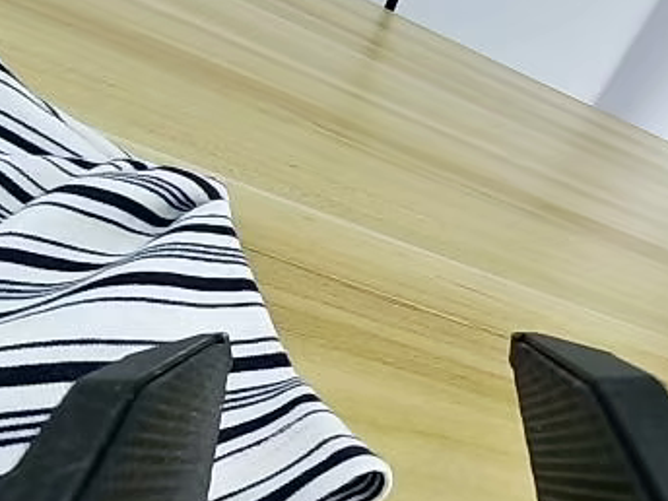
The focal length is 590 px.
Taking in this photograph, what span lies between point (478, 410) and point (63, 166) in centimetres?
13.0

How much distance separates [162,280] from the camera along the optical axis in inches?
5.29

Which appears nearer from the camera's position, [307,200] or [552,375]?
[552,375]

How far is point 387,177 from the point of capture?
28.4cm

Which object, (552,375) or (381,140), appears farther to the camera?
(381,140)

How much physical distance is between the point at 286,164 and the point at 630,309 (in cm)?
16.6

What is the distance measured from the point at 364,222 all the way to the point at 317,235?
0.030 meters

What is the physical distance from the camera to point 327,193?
0.242m

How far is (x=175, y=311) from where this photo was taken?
0.131 m

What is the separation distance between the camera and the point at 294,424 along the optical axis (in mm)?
119

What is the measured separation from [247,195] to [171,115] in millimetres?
60

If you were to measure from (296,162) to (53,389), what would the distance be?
16.4cm

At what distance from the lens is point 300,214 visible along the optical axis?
0.709ft

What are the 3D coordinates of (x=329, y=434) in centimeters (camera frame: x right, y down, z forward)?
(-0.1, 3.8, 11.8)

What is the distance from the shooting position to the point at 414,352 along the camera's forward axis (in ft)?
0.551

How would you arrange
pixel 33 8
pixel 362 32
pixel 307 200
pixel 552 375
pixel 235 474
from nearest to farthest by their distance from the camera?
pixel 552 375 < pixel 235 474 < pixel 307 200 < pixel 33 8 < pixel 362 32

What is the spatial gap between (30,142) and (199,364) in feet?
0.384

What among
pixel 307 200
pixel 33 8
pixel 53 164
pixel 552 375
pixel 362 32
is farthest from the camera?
pixel 362 32

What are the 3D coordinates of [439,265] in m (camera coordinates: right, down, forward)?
(0.041, 0.006, 0.224)

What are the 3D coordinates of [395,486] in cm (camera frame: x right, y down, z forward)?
(1.3, 5.1, 12.1)

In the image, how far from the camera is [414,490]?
12.2 cm

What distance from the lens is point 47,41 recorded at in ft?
0.877
